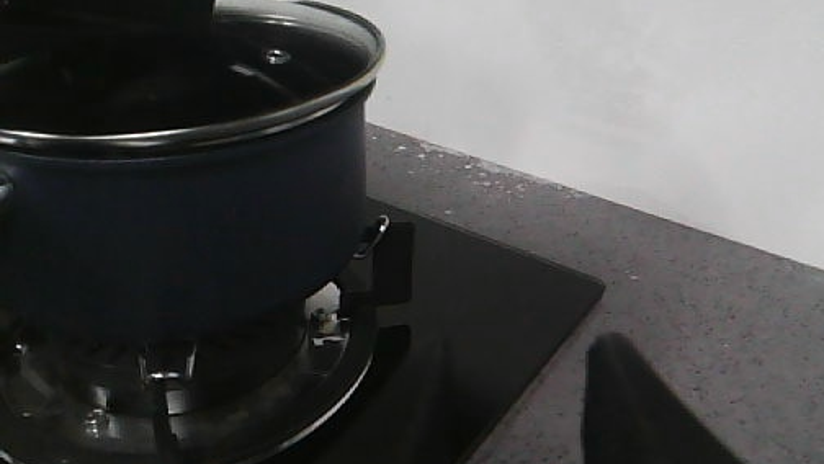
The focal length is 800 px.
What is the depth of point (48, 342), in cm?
33.4
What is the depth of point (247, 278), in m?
0.30
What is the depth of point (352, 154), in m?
0.33
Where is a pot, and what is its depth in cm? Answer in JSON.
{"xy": [183, 190], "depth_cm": 27.2}
